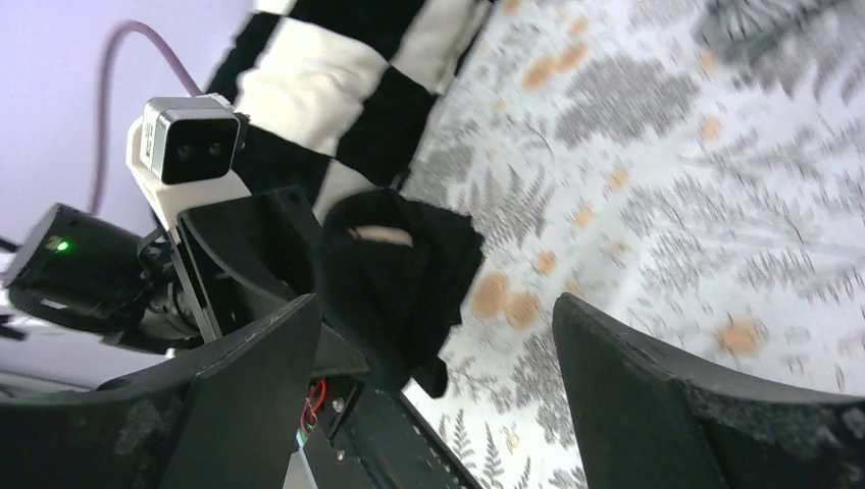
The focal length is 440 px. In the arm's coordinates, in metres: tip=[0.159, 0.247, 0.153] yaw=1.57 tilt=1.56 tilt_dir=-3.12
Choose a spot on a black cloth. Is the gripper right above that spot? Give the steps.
Black cloth: pixel (392, 287)
Where the gripper would land: (655, 404)
Gap right in the image ≈ -0.030 m
Gap up in the image ≈ 0.023 m
Image right, in the arm's axes = (cos(yaw), sin(yaw)) = (cos(1.57), sin(1.57)) = (0.001, 1.000)
Image up, in the arm's axes = (-sin(yaw), cos(yaw)) = (-1.000, 0.001)
Move = gap right × image right + gap up × image up = -0.030 × (0.001, 1.000) + 0.023 × (-1.000, 0.001) = (-0.023, -0.030) m
New position = tip + move = (0.159, 0.247) + (-0.023, -0.030) = (0.136, 0.217) m
Distance to move = √((-0.023)² + (-0.030)²) = 0.038 m
Lined up (within 0.02 m)? 0.038 ≥ 0.02, so no
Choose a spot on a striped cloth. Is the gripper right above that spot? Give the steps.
Striped cloth: pixel (338, 70)
Where the gripper would land: (655, 404)
Gap right in the image ≈ -0.182 m
Gap up in the image ≈ 0.401 m
Image right, in the arm's axes = (cos(yaw), sin(yaw)) = (cos(1.57), sin(1.57)) = (0.001, 1.000)
Image up, in the arm's axes = (-sin(yaw), cos(yaw)) = (-1.000, 0.001)
Move = gap right × image right + gap up × image up = -0.182 × (0.001, 1.000) + 0.401 × (-1.000, 0.001) = (-0.401, -0.182) m
New position = tip + move = (0.159, 0.247) + (-0.401, -0.182) = (-0.242, 0.065) m
Distance to move = √((-0.401)² + (-0.182)²) = 0.440 m
Lined up (within 0.02 m)? 0.440 ≥ 0.02, so no
